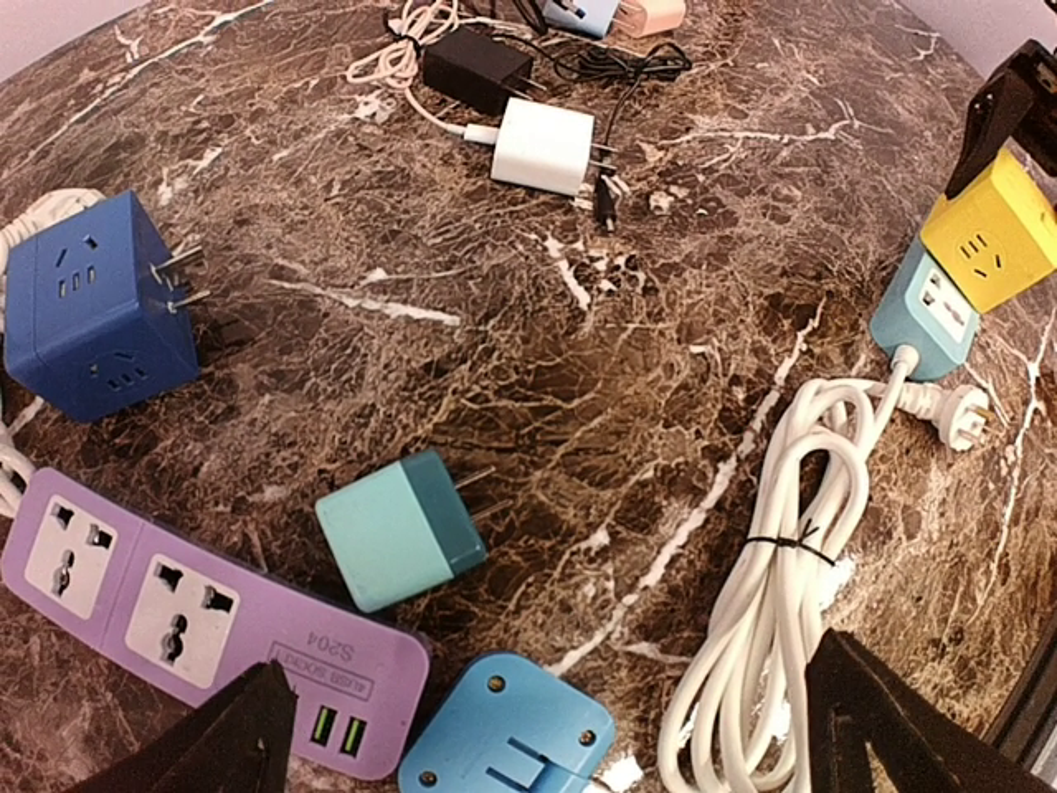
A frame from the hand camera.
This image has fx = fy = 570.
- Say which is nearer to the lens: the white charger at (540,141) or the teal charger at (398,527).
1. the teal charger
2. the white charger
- 1
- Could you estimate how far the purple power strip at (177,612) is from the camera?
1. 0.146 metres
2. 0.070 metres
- 1
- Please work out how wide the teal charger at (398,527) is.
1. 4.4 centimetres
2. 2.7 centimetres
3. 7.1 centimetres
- 1
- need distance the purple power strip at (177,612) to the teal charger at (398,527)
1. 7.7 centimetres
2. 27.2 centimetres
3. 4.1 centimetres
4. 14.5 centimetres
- 1
